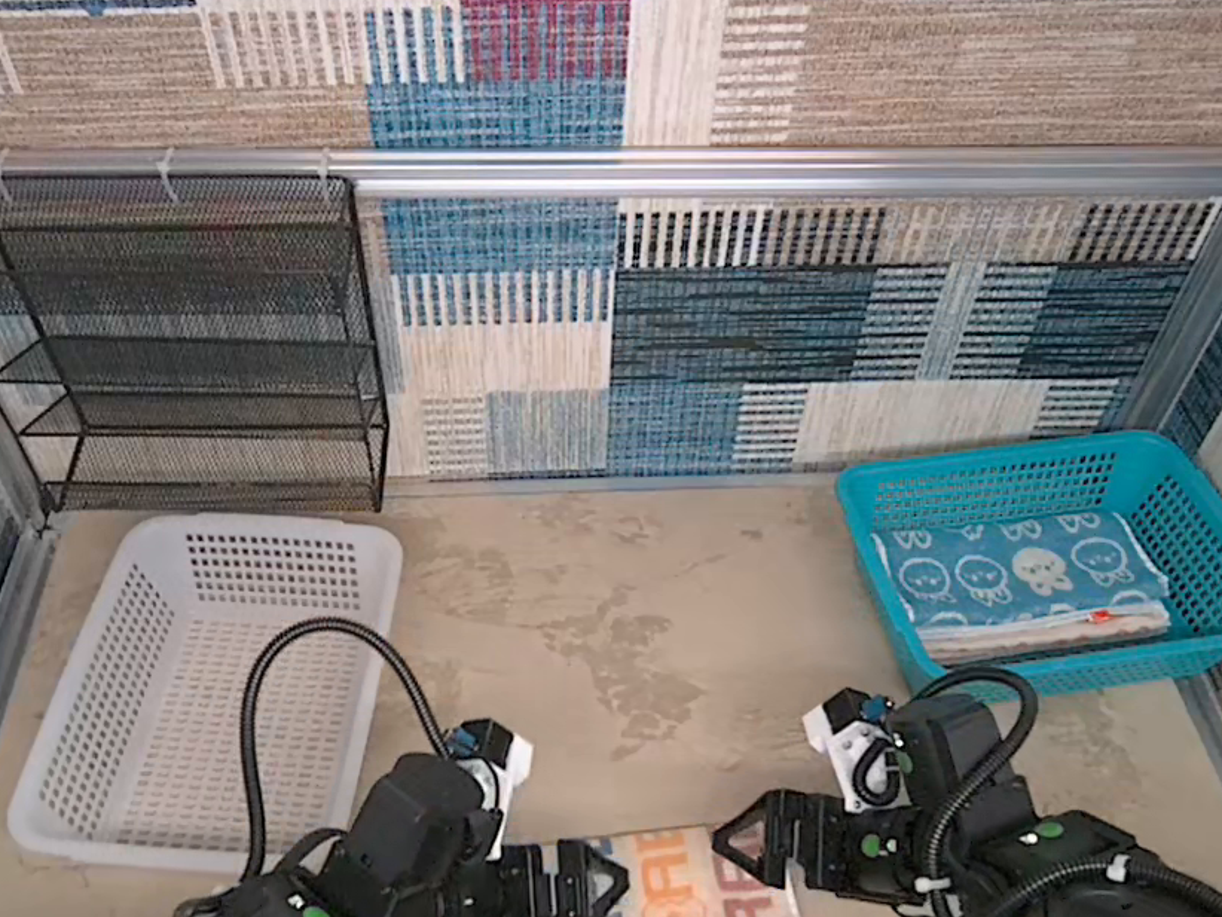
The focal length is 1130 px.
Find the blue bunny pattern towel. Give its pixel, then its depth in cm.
(1038, 578), 109.9 cm
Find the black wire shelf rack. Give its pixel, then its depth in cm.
(152, 341), 111.9 cm
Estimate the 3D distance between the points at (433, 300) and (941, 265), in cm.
48.8
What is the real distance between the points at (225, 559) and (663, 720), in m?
0.44
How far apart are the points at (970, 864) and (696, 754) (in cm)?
37.2
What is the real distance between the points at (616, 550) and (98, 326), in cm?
56.1
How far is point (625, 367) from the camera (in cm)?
115.9
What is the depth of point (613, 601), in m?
1.13
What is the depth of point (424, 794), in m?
0.64
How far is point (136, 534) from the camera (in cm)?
105.8
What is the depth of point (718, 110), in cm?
94.4
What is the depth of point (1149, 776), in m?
1.00
